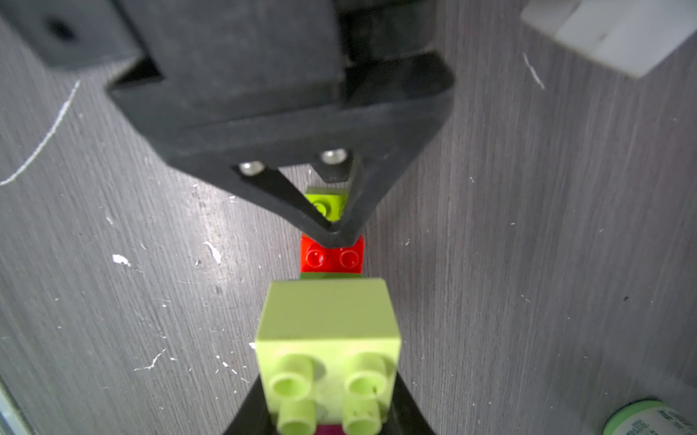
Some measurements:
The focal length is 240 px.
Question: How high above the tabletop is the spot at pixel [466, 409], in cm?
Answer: 0.0 centimetres

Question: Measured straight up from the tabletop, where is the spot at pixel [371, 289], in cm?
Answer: 8.7 centimetres

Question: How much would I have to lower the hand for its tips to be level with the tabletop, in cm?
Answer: 7.4 centimetres

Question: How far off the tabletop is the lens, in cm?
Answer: 14.9 centimetres

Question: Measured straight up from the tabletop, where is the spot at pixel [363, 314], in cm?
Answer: 9.5 centimetres

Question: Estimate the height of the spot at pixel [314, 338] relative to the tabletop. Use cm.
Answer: 10.1 centimetres

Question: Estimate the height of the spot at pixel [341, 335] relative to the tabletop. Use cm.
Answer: 10.1 centimetres

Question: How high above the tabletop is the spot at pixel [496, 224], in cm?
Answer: 0.0 centimetres

